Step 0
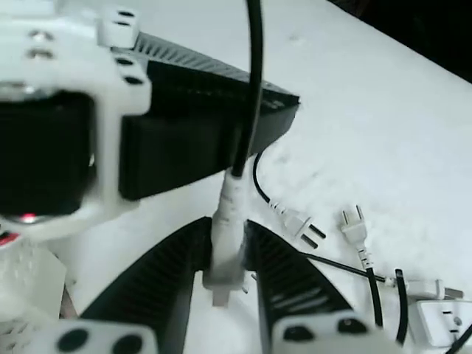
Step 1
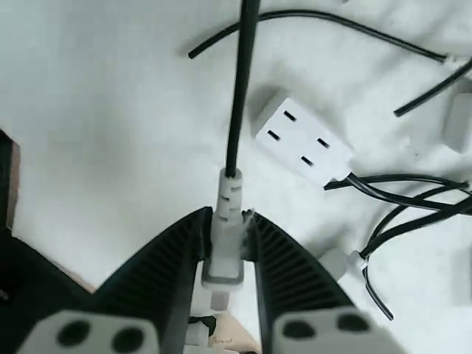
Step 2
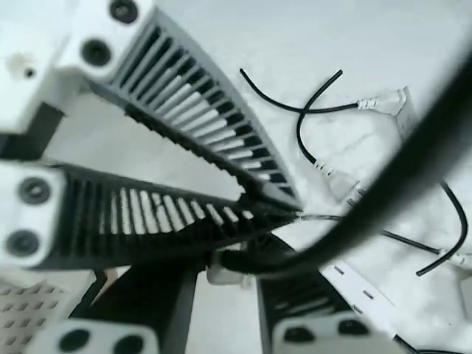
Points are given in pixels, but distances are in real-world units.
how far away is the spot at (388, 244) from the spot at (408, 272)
2.3 cm
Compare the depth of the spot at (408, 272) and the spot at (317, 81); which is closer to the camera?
the spot at (408, 272)
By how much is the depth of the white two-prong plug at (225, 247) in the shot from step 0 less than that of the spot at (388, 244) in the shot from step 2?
12.6 cm
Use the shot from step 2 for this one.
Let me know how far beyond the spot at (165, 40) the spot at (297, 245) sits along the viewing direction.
17.6 cm
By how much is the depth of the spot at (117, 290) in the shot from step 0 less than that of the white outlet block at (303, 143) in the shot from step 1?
7.7 cm
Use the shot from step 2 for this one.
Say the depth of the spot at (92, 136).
28.8 cm
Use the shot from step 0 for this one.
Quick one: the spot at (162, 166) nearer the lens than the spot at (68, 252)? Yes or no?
yes
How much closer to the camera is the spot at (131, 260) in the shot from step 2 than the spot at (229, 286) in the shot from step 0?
4.8 cm
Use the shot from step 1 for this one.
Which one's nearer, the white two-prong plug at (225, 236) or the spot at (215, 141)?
the white two-prong plug at (225, 236)
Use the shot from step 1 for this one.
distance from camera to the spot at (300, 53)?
16.6 cm
